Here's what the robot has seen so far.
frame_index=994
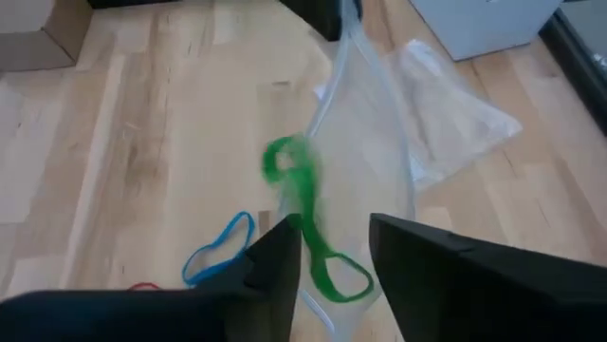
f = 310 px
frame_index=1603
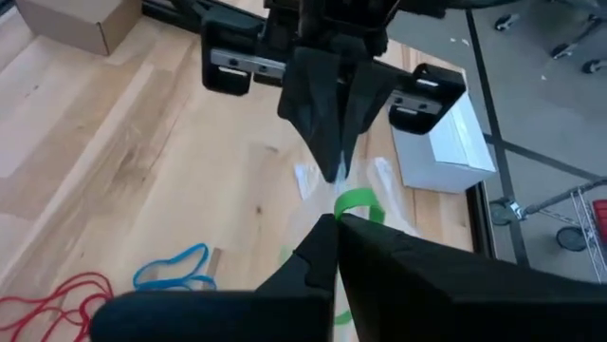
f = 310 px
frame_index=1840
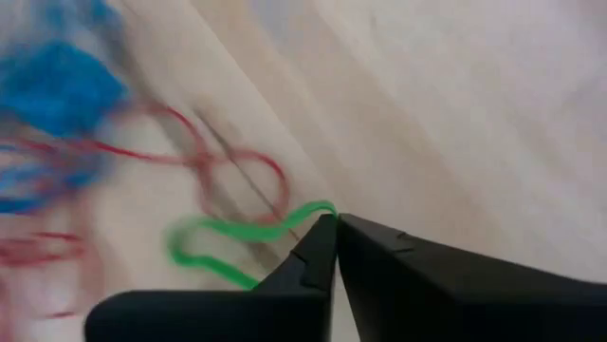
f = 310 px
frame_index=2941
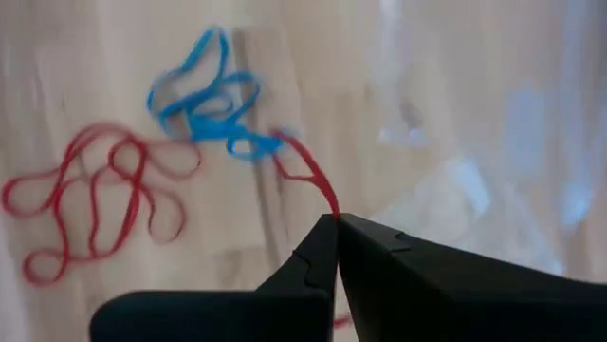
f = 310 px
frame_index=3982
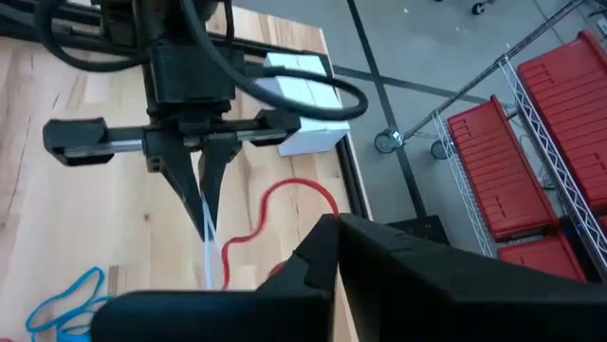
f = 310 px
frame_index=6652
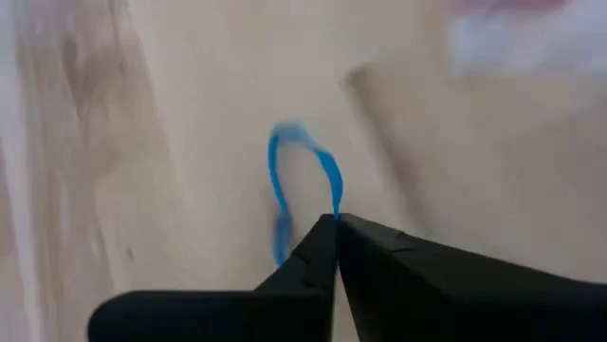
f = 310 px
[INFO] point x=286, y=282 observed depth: 2.4 in
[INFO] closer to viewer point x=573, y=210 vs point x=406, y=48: point x=573, y=210
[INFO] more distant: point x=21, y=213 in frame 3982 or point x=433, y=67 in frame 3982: point x=433, y=67 in frame 3982
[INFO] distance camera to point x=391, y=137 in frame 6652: 5.1 in
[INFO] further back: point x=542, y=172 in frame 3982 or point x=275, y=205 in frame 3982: point x=542, y=172 in frame 3982
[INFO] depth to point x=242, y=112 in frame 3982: 21.1 in
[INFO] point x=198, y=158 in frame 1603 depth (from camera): 15.5 in
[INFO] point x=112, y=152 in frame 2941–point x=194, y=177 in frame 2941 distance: 2.3 in
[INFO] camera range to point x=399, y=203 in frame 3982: 61.9 in
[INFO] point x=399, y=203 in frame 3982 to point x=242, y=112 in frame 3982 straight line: 48.1 in
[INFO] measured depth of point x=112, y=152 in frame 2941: 8.6 in
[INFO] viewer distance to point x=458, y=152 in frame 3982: 51.4 in
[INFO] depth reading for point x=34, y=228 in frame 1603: 12.0 in
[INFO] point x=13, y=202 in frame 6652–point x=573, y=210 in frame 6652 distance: 9.7 in
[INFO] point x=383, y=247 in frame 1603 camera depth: 2.7 in
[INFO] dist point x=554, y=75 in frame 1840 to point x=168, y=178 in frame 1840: 6.9 in
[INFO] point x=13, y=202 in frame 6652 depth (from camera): 5.9 in
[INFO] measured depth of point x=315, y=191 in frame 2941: 9.7 in
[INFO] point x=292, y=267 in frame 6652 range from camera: 2.6 in
